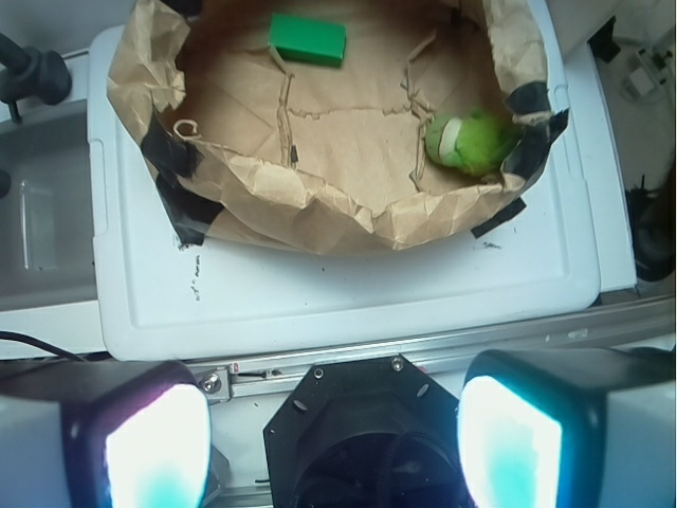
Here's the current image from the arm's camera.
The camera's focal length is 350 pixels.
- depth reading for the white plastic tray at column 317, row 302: 28.4 cm.
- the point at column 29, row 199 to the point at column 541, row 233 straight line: 44.7 cm.
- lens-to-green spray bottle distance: Not in frame.
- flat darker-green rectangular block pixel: column 307, row 39
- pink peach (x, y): No pink peach in this image.
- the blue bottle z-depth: No blue bottle visible.
